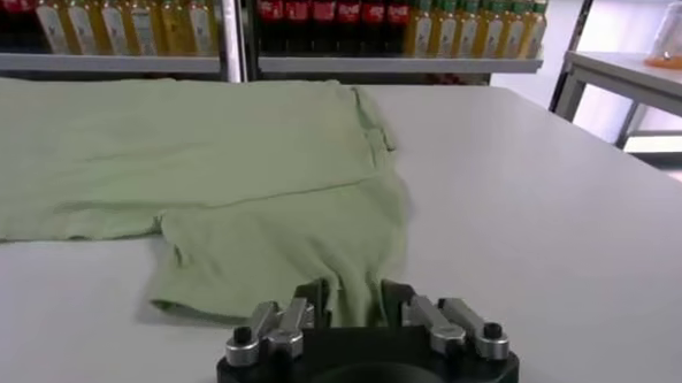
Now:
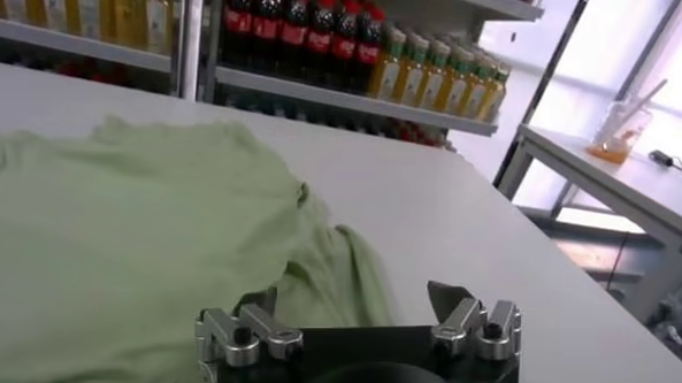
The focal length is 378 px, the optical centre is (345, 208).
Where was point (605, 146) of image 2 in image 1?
[667, 54]
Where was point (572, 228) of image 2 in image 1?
[643, 156]
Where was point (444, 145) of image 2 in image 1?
[487, 86]
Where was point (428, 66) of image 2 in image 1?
[460, 13]
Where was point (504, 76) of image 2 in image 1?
[542, 5]
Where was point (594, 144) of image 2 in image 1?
[653, 55]
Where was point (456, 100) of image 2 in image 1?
[494, 42]
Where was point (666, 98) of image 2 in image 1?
out of view
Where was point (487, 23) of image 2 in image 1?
out of view
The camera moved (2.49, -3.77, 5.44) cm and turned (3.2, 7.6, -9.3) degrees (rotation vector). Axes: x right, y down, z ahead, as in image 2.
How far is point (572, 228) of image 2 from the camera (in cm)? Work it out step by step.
In image 1: (643, 156)
Lens distortion: small
Without the rotation = (643, 156) rotated by (-3.2, -7.6, 9.3) degrees = (571, 221)
Disparity in y = 221 - 228 = -7 px, too small to triangulate
Depth by eye ~ 251.4 cm
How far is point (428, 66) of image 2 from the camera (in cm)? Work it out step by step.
In image 1: (460, 13)
Lens distortion: small
Without the rotation = (460, 13) rotated by (-3.2, -7.6, 9.3) degrees = (431, 61)
Disparity in y = 61 - 66 = -5 px, too small to triangulate
Depth by eye ~ 113.3 cm
